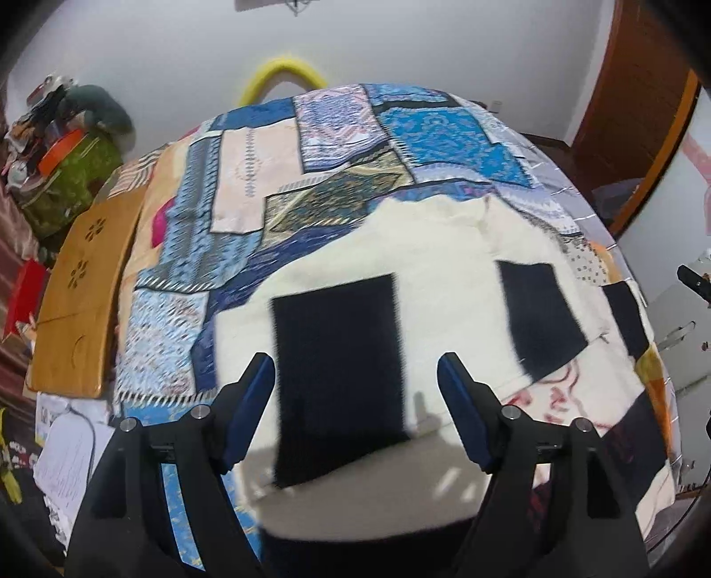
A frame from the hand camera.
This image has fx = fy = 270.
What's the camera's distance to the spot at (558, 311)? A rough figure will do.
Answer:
I'd estimate 22cm.
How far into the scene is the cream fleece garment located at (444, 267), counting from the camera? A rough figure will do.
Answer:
The cream fleece garment located at (444, 267) sits about 23cm away.
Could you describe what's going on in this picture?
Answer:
Two dark gripper arms reach over a bed where a cream and black piece of clothing is laid out on a patchwork cover. A yellow arch-shaped object stands against the pale wall behind the bed, and assorted belongings are piled up on the left. A brown door frame is visible at the top right.
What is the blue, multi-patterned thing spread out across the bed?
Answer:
A patchwork bed cover
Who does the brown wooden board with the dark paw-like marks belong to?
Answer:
I can't tell who owns it from the photo.
